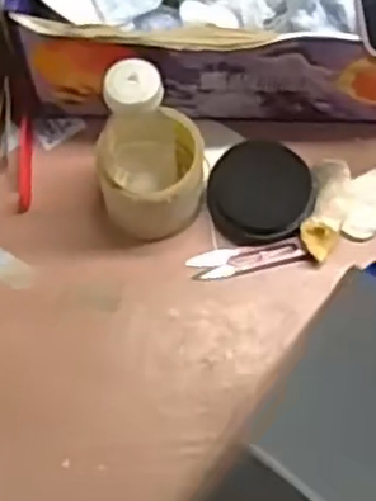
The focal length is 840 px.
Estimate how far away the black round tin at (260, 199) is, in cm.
73.9
